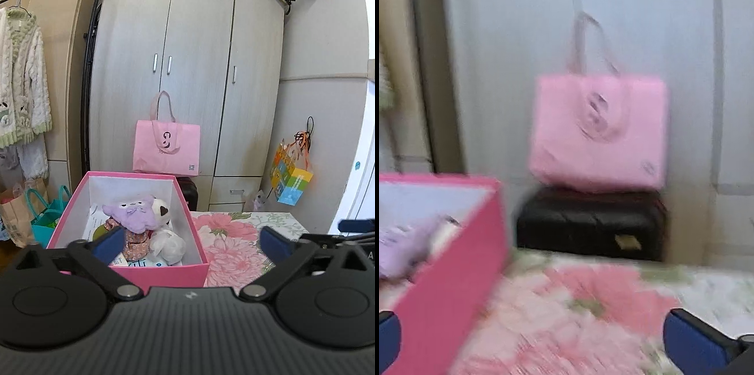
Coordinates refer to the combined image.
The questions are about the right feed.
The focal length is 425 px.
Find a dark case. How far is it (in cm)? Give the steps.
Location: (593, 223)
Edge pixels: (515, 215), (666, 227)
Span in the image = sqrt((666 - 515)**2 + (227 - 215)**2) = 151 px
True span ~ 34.9 cm
Distance = focal length * true span / span in the image = 425 * 34.9 / 151 = 98.2 cm
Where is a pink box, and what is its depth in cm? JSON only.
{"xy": [446, 289], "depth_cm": 35.4}
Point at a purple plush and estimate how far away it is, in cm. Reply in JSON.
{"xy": [395, 249], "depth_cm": 38.5}
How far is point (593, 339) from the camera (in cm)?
38.9
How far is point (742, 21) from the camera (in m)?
0.852
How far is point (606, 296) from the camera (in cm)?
45.1
